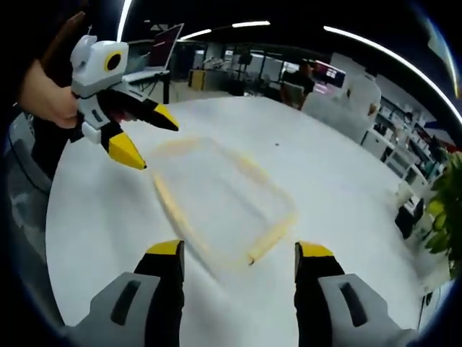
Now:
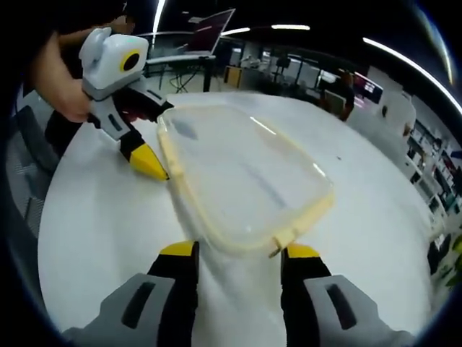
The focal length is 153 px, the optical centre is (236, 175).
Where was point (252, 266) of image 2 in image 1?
[184, 227]
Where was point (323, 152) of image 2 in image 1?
[260, 142]
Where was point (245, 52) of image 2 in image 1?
[207, 53]
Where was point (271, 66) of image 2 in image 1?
[233, 65]
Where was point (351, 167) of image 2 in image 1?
[291, 150]
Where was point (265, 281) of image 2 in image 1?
[193, 237]
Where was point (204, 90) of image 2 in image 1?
[164, 101]
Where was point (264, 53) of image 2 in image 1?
[227, 52]
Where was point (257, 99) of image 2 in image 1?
[209, 103]
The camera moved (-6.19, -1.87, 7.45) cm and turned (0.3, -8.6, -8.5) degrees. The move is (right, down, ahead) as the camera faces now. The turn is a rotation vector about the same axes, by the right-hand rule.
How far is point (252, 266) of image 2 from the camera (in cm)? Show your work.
Match in image 1: (184, 227)
Lens distortion: too large to triangulate
Depth ~ 11.5 cm
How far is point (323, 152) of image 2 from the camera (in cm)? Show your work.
Match in image 1: (260, 142)
Lens distortion: too large to triangulate
Depth ~ 30.5 cm
